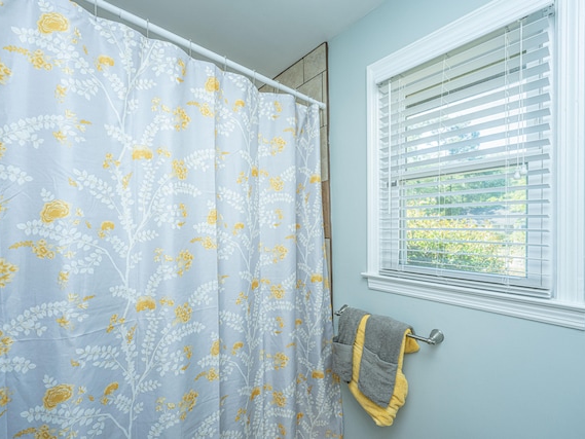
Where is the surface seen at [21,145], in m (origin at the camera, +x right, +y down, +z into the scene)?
(-0.73, -0.20, 0.73)

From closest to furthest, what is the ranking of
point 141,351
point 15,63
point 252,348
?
point 15,63
point 141,351
point 252,348

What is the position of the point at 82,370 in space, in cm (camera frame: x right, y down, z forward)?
(-62, 45, 79)

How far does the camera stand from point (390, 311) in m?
1.20

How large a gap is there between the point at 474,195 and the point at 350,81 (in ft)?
2.76

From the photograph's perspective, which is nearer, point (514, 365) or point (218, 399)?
point (514, 365)

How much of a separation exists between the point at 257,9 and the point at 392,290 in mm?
1484

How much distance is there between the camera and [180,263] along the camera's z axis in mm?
979

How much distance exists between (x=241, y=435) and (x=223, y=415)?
126 mm

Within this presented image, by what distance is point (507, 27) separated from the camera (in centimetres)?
88

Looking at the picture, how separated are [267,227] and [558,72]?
3.74 feet

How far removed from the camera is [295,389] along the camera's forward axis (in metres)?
1.32

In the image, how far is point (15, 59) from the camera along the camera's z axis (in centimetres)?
72

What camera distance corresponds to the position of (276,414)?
1.26 m

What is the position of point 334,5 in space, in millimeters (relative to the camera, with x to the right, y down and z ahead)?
(202, -1010, 1241)

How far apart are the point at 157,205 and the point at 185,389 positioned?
26.4 inches

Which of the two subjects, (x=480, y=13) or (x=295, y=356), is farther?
(x=295, y=356)

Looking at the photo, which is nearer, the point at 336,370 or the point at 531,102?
the point at 531,102

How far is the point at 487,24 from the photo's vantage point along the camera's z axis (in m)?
0.90

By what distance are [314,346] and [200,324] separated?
628 mm

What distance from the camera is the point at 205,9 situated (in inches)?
51.4

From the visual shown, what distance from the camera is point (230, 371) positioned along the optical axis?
3.62ft

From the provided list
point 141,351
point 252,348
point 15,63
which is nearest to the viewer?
point 15,63
